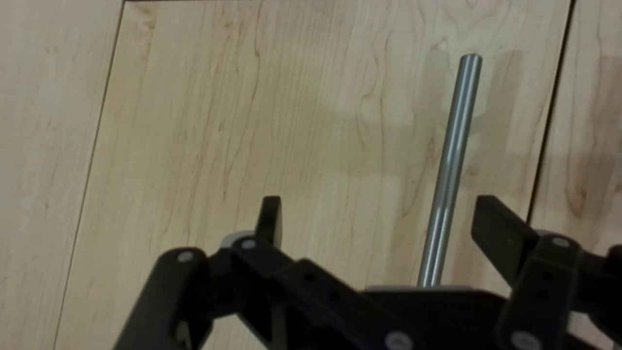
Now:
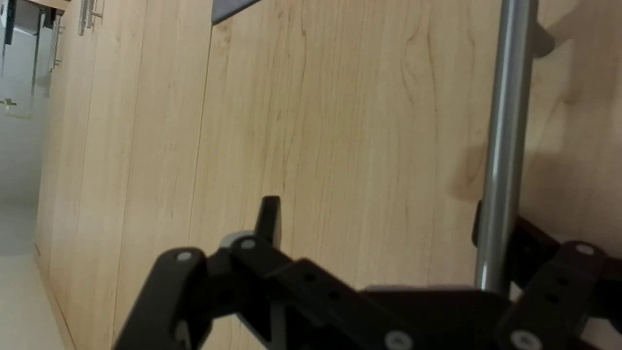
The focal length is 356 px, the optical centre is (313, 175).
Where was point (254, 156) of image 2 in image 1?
[185, 160]
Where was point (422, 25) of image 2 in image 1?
[376, 88]
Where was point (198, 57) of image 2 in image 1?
[102, 30]
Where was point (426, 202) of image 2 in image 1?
[369, 228]
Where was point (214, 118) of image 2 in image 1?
[126, 107]
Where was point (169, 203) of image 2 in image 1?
[42, 191]
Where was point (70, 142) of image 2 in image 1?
out of view
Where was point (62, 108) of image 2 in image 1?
out of view
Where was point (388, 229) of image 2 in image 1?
[334, 245]
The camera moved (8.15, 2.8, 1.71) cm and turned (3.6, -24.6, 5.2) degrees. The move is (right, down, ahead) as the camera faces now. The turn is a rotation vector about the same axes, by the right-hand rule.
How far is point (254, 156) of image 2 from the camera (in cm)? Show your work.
In image 1: (185, 160)
Lens distortion: small
Corrected for the turn = (185, 160) rotated by (-3.6, 24.6, -5.2) degrees = (343, 187)
Disparity in x = 343 − 254 = 89 px
Pixels from centre = 343 − 313 = 30 px
Depth = (focal length × move right − pixels from centre × move ahead) / disparity = (356 × 8.15 − 30 × 1.71) / 89 = (2901.4 − 51.3) / 89 = 2850.1 / 89 = 32.0 cm
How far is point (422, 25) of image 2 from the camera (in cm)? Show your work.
In image 1: (376, 88)
Lens distortion: small
Corrected for the turn = (376, 88) rotated by (-3.6, 24.6, -5.2) degrees = (547, 84)
Disparity in x = 547 − 422 = 125 px
Pixels from centre = 547 − 313 = 234 px
Depth = (focal length × move right − pixels from centre × move ahead) / disparity = (356 × 8.15 − 234 × 1.71) / 125 = (2901.4 − 400.14) / 125 = 2501.26 / 125 = 20.0 cm
